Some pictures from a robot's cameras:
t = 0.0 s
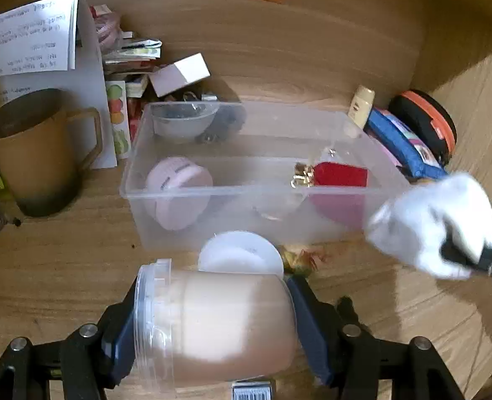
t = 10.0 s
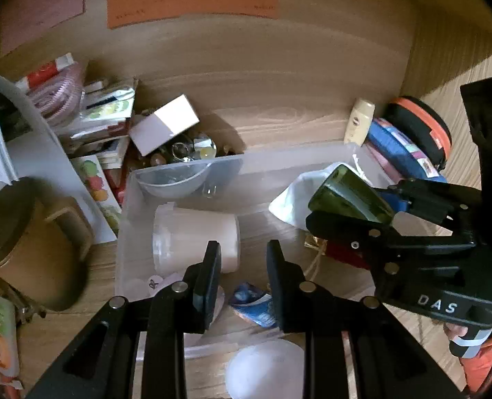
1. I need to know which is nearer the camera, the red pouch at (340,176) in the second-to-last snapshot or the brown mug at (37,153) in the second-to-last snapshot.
The brown mug
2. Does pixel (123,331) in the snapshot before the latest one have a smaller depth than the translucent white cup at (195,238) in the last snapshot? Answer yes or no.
Yes
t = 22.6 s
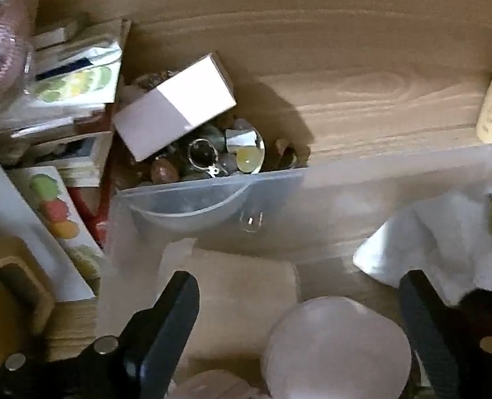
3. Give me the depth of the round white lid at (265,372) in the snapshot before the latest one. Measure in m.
0.112 metres
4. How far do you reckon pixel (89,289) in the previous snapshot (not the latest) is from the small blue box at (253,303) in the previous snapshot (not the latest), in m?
0.172 metres
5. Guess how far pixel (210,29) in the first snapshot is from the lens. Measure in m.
0.312 metres
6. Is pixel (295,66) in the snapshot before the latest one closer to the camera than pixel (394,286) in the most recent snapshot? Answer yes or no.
No
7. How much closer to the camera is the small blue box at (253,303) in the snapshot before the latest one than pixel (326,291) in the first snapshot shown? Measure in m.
0.048 metres
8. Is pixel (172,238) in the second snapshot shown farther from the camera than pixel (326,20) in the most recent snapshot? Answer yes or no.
No
